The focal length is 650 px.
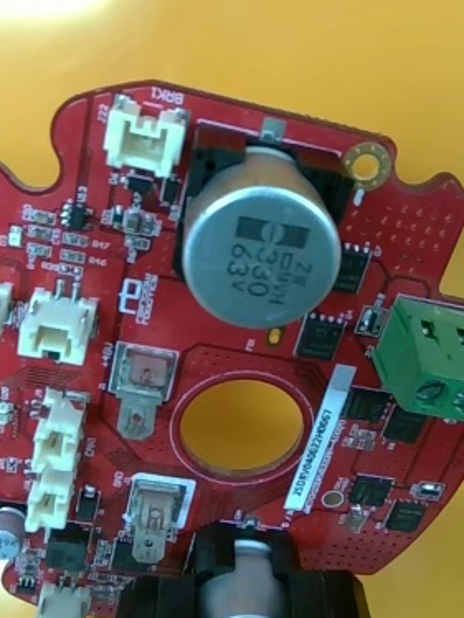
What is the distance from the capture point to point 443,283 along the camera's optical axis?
125 mm

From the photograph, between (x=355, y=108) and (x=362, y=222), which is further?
(x=355, y=108)

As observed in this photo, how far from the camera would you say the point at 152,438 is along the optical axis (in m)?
0.106

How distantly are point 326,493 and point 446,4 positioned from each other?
8.7 cm

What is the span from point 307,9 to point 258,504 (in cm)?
8.5

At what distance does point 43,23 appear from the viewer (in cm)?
10.9

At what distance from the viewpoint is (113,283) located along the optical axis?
0.311ft

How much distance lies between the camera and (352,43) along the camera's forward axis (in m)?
0.111

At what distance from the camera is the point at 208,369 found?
3.99 inches

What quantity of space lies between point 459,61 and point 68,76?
2.70 inches

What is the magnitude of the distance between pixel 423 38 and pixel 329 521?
0.283 feet

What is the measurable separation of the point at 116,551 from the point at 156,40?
0.292ft

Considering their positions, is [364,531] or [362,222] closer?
[362,222]

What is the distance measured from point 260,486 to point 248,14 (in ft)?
0.264

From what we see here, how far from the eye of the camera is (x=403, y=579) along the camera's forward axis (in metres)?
0.146

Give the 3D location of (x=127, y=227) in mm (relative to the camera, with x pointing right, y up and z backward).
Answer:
(-15, 12, -91)

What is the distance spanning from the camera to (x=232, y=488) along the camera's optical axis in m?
0.111

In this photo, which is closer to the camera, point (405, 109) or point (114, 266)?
point (114, 266)

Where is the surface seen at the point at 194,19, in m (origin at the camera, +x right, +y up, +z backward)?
(-0.006, 0.049, -0.109)

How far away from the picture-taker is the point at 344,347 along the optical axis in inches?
3.95

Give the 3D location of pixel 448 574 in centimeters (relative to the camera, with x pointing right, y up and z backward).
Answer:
(4.9, -6.0, -14.6)
